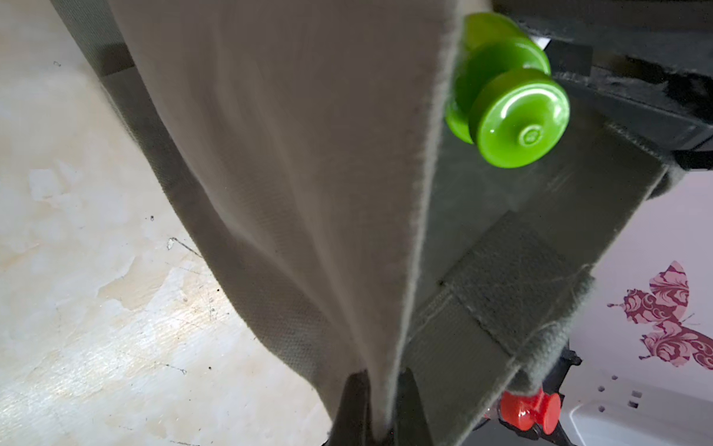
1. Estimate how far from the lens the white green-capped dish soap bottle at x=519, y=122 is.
0.094 m
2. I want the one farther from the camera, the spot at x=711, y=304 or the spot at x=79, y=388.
the spot at x=711, y=304
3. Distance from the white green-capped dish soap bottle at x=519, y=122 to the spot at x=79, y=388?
0.300 m
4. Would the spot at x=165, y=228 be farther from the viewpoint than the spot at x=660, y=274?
no
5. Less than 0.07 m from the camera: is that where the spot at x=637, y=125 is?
no
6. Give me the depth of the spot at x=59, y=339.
0.256 m
